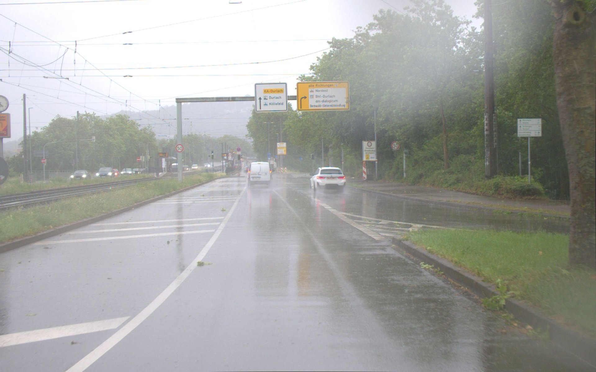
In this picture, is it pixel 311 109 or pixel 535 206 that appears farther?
pixel 311 109

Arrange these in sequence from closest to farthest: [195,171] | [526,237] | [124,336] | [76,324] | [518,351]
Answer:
[518,351] → [124,336] → [76,324] → [526,237] → [195,171]

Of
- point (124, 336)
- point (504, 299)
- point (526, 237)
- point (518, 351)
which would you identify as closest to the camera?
point (518, 351)

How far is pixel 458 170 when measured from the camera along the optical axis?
6074 cm

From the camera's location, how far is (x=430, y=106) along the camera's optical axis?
6925cm

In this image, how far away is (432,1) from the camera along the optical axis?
206ft

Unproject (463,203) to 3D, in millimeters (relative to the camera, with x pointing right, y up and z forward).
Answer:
(6312, -802, 40098)

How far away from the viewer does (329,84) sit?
2908 inches

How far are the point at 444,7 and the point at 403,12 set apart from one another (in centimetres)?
1130

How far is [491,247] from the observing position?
689 inches

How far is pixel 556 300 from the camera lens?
1022cm

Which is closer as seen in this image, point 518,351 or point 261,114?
point 518,351

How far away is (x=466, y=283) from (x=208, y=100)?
6098cm

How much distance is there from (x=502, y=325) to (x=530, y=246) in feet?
27.3

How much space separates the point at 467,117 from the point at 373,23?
32.5 feet

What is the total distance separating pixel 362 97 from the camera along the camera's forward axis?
7316cm

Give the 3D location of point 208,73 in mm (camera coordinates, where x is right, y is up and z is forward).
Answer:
(-6083, 7494, 73651)

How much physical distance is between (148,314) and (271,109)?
6340cm

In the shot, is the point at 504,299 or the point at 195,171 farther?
the point at 195,171

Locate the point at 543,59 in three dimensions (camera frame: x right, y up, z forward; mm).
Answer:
(12175, 5996, 52289)

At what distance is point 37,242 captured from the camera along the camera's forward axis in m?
20.3

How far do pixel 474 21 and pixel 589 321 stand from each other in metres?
55.3

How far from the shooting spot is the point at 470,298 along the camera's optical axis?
12392 millimetres
